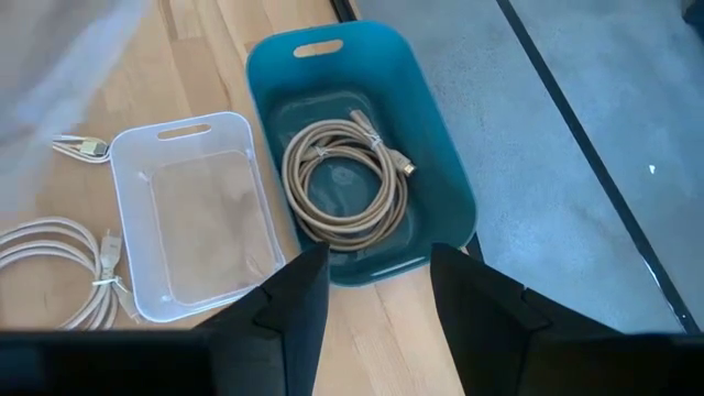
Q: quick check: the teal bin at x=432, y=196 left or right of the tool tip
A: Right.
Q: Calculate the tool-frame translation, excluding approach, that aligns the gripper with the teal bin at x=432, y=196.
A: Right by 88 millimeters; down by 95 millimeters.
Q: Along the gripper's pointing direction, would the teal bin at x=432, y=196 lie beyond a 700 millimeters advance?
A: No.
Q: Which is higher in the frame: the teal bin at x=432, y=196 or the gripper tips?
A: The teal bin at x=432, y=196.
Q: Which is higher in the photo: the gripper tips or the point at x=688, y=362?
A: The gripper tips.
